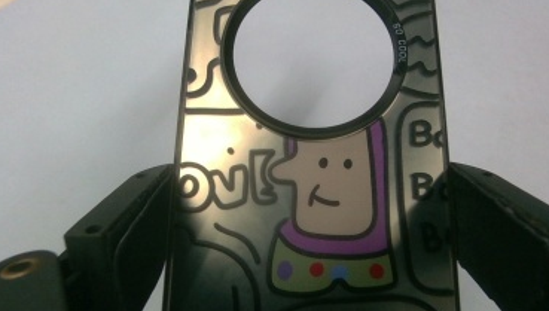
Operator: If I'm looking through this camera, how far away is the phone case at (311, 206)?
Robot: 8.0 cm.
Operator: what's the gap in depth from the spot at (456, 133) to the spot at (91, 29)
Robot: 4.3 cm.
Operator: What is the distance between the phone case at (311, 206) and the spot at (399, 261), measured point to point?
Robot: 2.5 cm.
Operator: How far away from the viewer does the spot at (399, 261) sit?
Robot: 7.7 cm.
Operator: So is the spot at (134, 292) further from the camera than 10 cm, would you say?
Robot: No.
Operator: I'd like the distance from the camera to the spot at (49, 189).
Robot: 15.3 cm.
